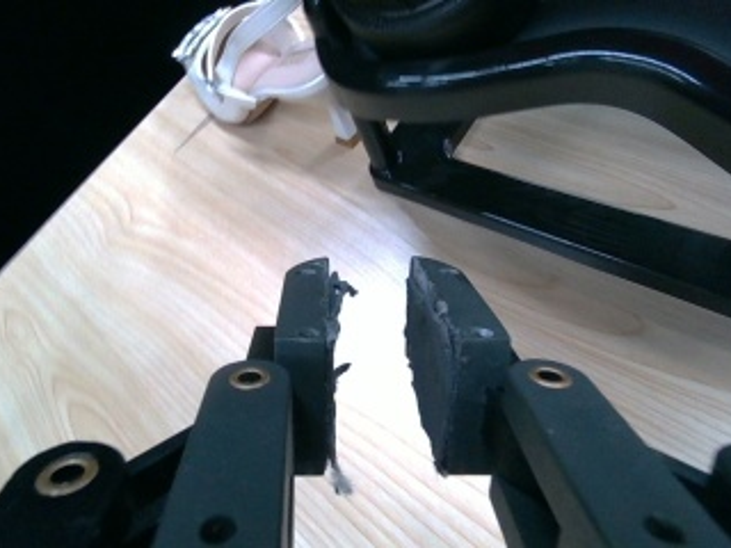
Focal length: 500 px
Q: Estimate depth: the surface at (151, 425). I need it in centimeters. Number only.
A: 28.1
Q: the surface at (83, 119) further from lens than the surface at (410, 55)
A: Yes
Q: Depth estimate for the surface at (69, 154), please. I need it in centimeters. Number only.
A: 52.1
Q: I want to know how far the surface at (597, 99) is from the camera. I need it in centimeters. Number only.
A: 16.5
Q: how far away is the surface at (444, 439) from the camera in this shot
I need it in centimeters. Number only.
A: 8.1
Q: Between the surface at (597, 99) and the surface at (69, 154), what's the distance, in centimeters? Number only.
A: 54.1
